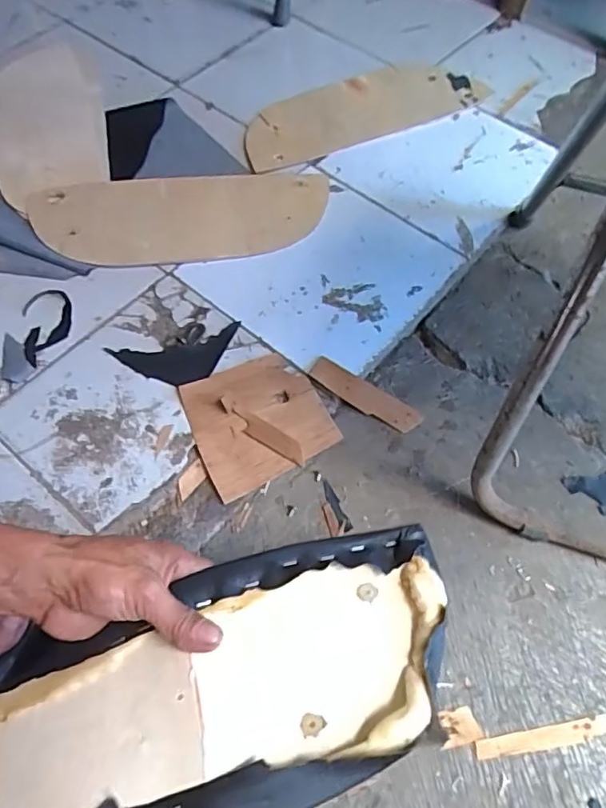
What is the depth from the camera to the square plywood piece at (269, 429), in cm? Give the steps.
Edge pixels: (196, 450), (315, 388)
True span parallel to the image plane ≈ 15.9 cm
Span in the image = √((315 - 196)² + (450 - 388)²) = 134 px
Focal length ≈ 560 px
Depth = focal length × true span / span in the image = 560 × 15.9 / 134 = 66.4 cm
